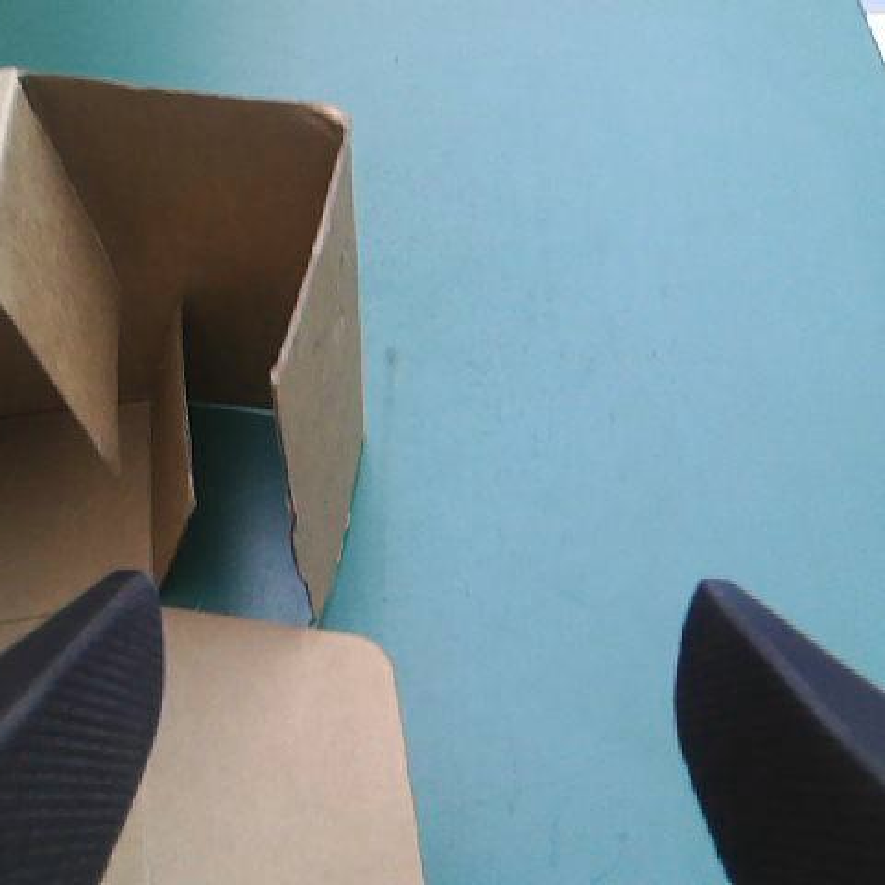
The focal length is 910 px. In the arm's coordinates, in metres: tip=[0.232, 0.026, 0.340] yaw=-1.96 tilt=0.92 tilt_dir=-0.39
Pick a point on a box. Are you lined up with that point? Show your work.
Box: pixel (47, 419)
Going straight down, the gripper lands at: (406, 851)
Gap right in the image ~ -0.168 m
Gap up in the image ~ 0.175 m
Image right, in the arm's axes = (cos(yaw), sin(yaw)) = (cos(-1.96), sin(-1.96)) = (-0.379, -0.925)
Image up, in the arm's axes = (-sin(yaw), cos(yaw)) = (0.925, -0.379)
Move = gap right * image right + gap up * image up = -0.168 * (-0.379, -0.925) + 0.175 * (0.925, -0.379) = (0.226, 0.089) m
Goal = tip + move = (0.232, 0.026) + (0.226, 0.089) = (0.458, 0.115) m
Distance to move = sqrt(0.226**2 + 0.089**2) = 0.243 m
Lined up (within 0.02 m)? 0.243 >= 0.02, so no
